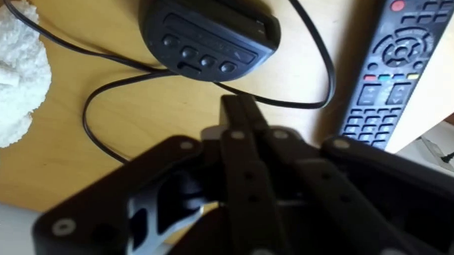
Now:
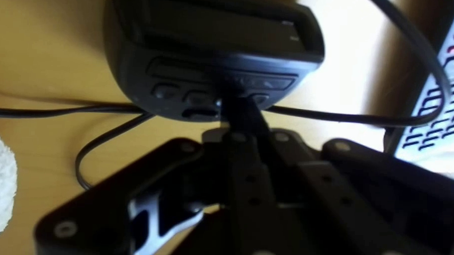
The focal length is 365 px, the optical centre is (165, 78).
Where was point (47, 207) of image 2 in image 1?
[50, 142]
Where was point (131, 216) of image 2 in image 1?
on the gripper
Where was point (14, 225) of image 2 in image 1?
[20, 152]
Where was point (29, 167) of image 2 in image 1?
[51, 97]
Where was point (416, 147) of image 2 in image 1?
hidden
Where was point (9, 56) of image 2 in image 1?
[71, 3]
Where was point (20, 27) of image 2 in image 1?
out of view
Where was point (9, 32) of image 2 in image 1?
out of view
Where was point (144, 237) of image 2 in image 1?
on the gripper
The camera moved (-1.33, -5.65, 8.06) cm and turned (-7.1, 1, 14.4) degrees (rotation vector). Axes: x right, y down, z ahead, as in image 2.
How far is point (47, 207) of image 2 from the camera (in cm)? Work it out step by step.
In image 1: (50, 142)
Lens distortion: small
With the camera's turn undone = (50, 142) rotated by (7.1, -1, -14.4) degrees = (59, 124)
Disparity in y = 124 - 207 = -83 px
Pixels from centre = 124 - 78 = 46 px
Depth = (focal length * move down - pixels from centre * move ahead) / disparity = (365 * (-5.65) - 46 * 8.06) / (-83) = (-2062.25 - 370.76) / (-83) = -2433.01 / (-83) = 29.3 cm
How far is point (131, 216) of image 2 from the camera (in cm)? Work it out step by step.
In image 1: it moves with the camera, so can't triangulate
Estimated depth ≈ 9.4 cm
